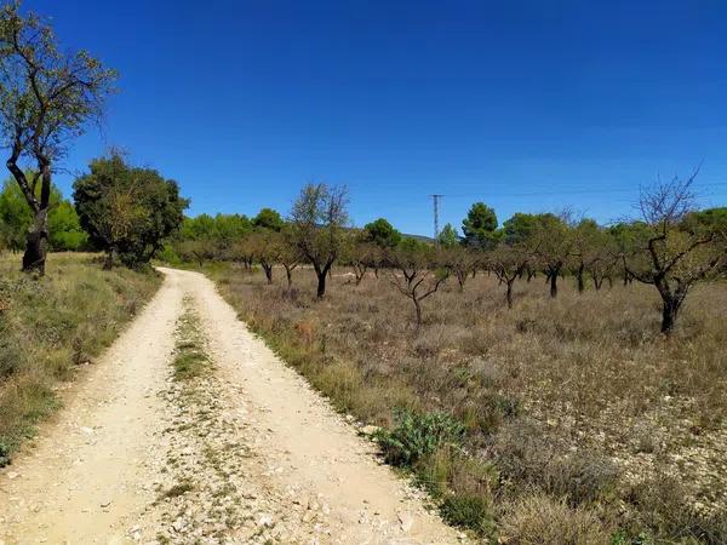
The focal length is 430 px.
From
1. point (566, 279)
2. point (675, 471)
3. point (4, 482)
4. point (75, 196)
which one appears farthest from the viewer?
point (566, 279)

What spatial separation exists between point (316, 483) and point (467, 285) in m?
37.3

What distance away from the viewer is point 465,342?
49.6ft

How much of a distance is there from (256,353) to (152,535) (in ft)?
27.1

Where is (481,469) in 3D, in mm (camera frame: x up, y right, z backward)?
(-2653, 1592, -5746)

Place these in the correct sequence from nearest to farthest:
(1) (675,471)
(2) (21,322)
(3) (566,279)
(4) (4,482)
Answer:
1. (4) (4,482)
2. (1) (675,471)
3. (2) (21,322)
4. (3) (566,279)

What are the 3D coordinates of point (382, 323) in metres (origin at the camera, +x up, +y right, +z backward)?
(-2.23, 0.81, -18.45)

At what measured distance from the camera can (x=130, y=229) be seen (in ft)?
116

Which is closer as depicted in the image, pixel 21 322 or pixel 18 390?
pixel 18 390

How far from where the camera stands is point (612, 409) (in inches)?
367

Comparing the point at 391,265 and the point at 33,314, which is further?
the point at 391,265

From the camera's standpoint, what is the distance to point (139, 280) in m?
30.7

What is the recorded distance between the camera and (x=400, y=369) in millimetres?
11227

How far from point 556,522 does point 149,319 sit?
56.1 ft

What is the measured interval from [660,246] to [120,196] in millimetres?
34681

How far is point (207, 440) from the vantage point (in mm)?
6629

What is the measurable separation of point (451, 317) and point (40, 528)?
17.9 m

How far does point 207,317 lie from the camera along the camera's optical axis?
726 inches

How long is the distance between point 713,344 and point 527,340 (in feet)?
19.7

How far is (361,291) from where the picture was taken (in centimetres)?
3375

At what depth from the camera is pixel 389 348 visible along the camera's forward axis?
46.5 ft

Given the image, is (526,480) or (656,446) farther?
(656,446)

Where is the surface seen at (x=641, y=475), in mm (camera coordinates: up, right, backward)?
(-3077, 4216, -6465)
